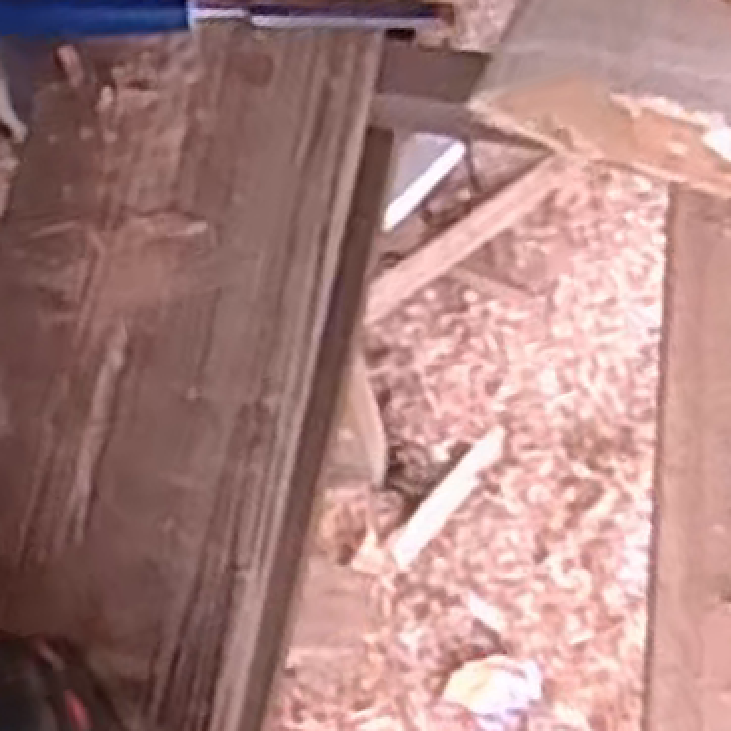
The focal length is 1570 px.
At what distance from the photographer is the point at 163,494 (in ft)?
2.267

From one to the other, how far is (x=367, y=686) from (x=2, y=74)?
2.085 ft

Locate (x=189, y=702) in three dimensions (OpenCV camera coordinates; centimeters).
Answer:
(-7.5, 14.3, 66.8)

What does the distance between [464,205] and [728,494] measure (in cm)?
71.6

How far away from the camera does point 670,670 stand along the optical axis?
0.671 metres

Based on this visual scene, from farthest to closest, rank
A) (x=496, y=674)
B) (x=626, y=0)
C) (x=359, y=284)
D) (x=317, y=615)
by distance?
1. (x=496, y=674)
2. (x=317, y=615)
3. (x=359, y=284)
4. (x=626, y=0)

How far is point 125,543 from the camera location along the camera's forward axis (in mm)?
687

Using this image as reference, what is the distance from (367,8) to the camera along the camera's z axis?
2.395 feet

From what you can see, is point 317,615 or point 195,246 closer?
point 195,246

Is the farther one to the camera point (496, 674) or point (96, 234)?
point (496, 674)

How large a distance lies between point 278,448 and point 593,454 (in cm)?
76.6

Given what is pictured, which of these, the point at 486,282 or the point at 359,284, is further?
the point at 486,282

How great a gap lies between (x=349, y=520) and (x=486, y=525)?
12.3 centimetres

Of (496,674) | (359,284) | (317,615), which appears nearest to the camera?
(359,284)

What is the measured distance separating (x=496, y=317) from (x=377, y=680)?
329 mm

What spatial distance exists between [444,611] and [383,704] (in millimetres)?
96

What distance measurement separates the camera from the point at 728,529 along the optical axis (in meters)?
0.672

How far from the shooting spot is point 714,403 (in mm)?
683

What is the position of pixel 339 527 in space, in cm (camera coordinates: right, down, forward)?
(-2.2, 13.9, 134.6)

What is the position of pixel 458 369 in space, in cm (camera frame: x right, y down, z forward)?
(8.1, 0.3, 136.4)

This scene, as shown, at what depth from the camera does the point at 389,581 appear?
1.365 metres

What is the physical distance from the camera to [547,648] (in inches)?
55.92

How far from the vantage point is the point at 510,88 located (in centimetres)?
69.5
